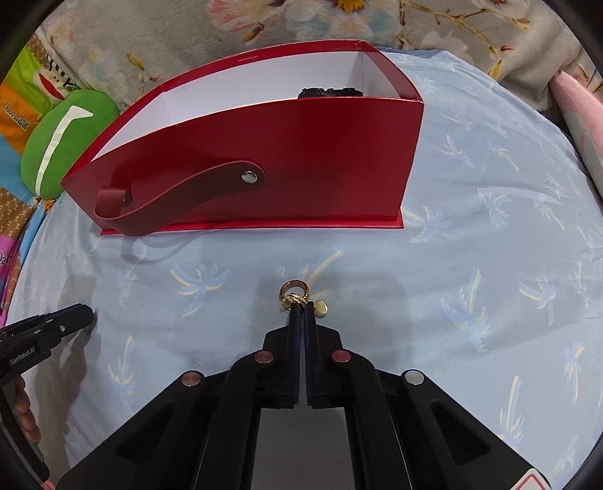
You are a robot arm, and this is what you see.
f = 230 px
the surface at column 127, row 313 distance to camera - 6 in.
3D distance between the surface at column 175, row 125 and the surface at column 400, row 72 - 6 in.
nearest to cam (the surface at column 464, row 168|the surface at column 341, row 378) - The surface at column 341, row 378.
d(the surface at column 341, row 378, the surface at column 464, row 168) - 9 in.
line length the surface at column 127, row 313 to the surface at column 294, row 124 - 7 in.
